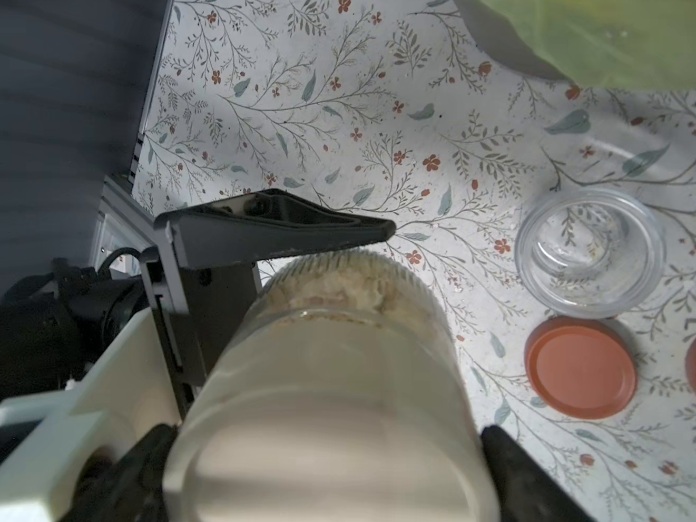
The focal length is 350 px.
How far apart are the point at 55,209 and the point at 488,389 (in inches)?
28.54

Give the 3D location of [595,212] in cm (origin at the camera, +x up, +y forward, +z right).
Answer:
(4.0, 32.0, 21.5)

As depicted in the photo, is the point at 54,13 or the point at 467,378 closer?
the point at 467,378

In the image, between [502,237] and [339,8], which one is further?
[339,8]

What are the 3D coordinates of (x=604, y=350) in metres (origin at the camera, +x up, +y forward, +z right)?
(-0.071, 0.318, 0.218)

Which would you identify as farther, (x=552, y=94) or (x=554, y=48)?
(x=552, y=94)

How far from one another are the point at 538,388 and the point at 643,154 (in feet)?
0.68

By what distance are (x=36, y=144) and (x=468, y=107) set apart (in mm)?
626

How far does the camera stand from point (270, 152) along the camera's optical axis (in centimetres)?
46.9

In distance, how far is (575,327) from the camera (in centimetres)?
32.5

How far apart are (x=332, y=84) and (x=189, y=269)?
0.34 metres

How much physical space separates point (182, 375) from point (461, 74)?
0.35 metres

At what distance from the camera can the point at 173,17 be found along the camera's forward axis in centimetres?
51.6

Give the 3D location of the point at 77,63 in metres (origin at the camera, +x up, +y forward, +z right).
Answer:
(0.278, 0.504, -0.409)

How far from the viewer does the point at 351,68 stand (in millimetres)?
401

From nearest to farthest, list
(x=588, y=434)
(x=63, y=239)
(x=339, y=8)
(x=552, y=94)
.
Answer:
(x=552, y=94), (x=588, y=434), (x=339, y=8), (x=63, y=239)

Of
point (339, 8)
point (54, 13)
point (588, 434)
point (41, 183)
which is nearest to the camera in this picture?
point (588, 434)

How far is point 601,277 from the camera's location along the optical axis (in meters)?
0.33

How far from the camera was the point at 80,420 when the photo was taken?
100 mm

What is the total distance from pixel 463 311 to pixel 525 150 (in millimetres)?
159

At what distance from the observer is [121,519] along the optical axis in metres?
0.07

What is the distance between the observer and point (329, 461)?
0.282ft

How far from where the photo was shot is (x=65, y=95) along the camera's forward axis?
0.51 metres
